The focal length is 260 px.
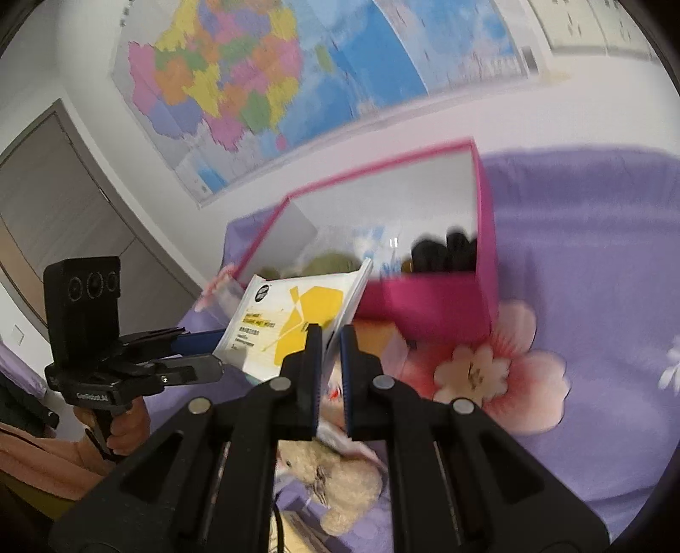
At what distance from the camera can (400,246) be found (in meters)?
0.32

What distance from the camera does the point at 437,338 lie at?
206mm

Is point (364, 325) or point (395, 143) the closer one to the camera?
point (364, 325)

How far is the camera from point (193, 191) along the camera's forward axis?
74.3 centimetres

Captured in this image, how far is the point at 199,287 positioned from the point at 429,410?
1.66 m

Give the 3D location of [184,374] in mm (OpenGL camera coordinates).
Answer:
(-88, -65, -132)

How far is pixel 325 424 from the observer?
0.15 m

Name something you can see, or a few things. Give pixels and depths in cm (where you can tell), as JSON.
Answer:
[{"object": "pink box", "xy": [442, 306], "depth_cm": 16.3}, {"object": "cream plush toy", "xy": [335, 481], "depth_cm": 13.3}, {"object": "coloured map", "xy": [237, 84], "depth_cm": 36.4}, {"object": "purple flowered sheet", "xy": [595, 297]}]

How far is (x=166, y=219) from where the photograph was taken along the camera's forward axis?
3.580 ft

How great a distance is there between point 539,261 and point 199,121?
0.66 metres

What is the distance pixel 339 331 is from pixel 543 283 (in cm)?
20.2

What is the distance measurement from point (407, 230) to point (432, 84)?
19.5 cm

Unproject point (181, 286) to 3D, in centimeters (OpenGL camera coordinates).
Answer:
(-89.8, -11.4, -140.2)

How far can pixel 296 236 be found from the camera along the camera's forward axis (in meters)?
0.40

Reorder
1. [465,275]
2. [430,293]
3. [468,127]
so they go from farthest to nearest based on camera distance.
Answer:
[468,127] > [430,293] > [465,275]

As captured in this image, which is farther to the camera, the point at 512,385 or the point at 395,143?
the point at 395,143

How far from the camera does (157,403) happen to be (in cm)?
36.9

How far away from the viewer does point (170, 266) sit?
4.437 feet
